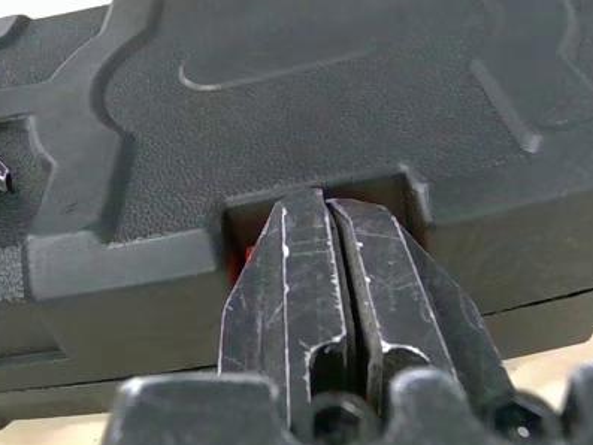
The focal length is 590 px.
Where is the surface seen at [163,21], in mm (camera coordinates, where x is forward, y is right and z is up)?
(177, -41, 61)

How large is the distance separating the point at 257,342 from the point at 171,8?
148 mm

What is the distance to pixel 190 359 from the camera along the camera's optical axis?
0.388 ft

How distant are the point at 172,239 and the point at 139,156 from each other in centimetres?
2.8

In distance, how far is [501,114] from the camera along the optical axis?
0.112 metres

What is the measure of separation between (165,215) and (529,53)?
0.272 ft

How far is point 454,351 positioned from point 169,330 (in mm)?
68

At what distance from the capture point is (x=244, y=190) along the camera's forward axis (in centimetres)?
11.5

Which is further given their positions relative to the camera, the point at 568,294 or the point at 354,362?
the point at 568,294

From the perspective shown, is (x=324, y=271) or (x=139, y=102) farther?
(x=139, y=102)

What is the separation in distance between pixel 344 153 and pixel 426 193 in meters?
0.020

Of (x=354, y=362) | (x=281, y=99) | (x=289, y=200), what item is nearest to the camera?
(x=354, y=362)

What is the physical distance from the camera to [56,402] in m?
0.146

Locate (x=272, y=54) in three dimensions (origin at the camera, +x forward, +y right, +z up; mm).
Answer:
(153, -6, 44)

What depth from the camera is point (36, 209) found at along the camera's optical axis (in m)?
0.121

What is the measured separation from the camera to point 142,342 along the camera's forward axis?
0.388 ft

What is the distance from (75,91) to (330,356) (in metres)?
0.119

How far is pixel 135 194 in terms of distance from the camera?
12.0 centimetres

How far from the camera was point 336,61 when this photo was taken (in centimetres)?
14.4

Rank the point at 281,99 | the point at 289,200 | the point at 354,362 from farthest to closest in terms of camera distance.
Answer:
1. the point at 281,99
2. the point at 289,200
3. the point at 354,362

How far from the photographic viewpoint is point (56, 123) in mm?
142

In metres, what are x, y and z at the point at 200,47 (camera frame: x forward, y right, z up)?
(0.162, -0.027, 0.049)
